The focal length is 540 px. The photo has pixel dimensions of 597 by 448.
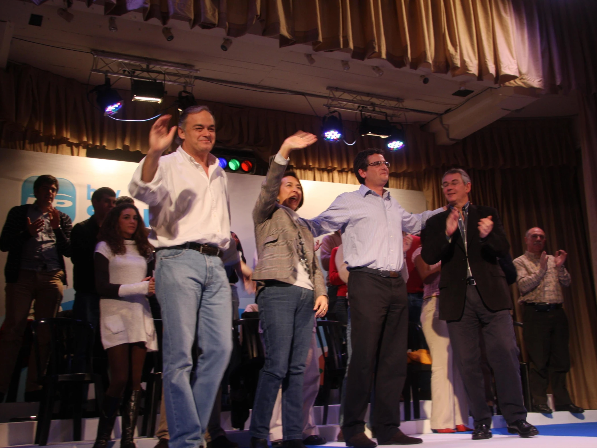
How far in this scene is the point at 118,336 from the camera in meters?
3.03

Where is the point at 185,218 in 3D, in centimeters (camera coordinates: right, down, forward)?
(-49, -2, 235)

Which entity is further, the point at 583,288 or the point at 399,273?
the point at 583,288

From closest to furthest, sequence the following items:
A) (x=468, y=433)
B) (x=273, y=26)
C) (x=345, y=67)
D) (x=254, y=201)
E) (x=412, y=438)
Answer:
(x=412, y=438), (x=468, y=433), (x=273, y=26), (x=345, y=67), (x=254, y=201)

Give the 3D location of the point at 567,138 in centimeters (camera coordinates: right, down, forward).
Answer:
(382, -122, 757)

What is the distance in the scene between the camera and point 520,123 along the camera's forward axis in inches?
300

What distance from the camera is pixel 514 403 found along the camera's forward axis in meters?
2.97

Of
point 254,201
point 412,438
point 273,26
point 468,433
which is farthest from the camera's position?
point 254,201

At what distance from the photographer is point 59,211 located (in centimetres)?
477

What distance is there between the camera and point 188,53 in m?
5.92

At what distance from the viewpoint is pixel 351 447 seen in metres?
2.72

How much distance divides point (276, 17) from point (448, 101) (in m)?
3.61

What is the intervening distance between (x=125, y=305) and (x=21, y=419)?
1.37 m

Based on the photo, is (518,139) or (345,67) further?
(518,139)

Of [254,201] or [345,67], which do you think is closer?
[345,67]

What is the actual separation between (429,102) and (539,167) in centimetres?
201

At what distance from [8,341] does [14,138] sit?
2.68m

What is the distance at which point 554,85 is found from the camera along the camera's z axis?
5.16 meters

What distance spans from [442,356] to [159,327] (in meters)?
1.95

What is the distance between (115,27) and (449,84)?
12.6 ft

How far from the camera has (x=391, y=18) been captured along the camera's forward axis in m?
4.65

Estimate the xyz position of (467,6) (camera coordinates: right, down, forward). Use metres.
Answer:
(1.54, -1.98, 4.87)

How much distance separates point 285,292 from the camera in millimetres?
2671
